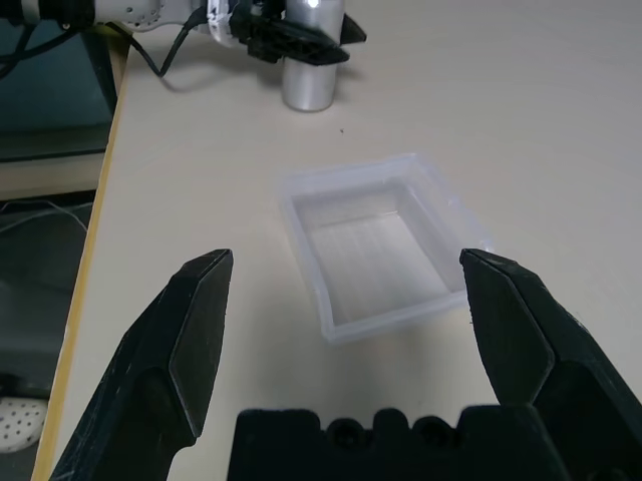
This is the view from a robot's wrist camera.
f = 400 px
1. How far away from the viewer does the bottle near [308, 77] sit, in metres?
0.354 metres or so.
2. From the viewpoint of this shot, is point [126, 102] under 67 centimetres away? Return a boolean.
True
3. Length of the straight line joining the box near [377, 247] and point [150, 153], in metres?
It's about 0.198 metres.
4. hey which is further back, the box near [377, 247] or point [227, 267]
It's the box near [377, 247].
